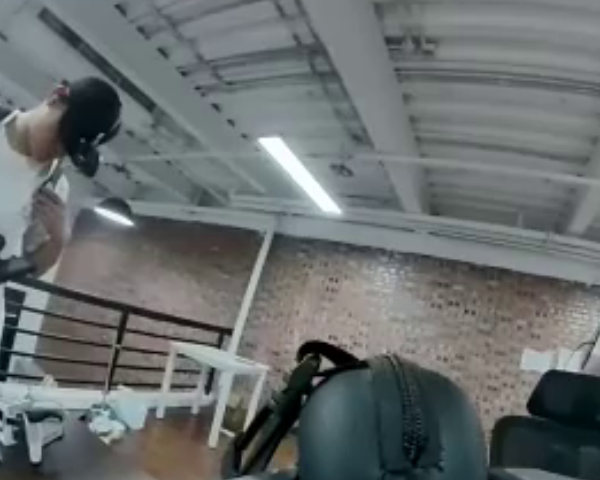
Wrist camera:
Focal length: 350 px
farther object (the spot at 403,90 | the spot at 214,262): spot at 214,262
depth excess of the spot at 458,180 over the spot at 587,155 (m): 1.1
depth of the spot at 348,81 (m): 2.0
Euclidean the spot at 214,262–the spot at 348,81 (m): 3.6
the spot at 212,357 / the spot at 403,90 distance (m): 2.8
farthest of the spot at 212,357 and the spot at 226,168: spot at 226,168
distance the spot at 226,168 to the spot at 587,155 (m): 4.0
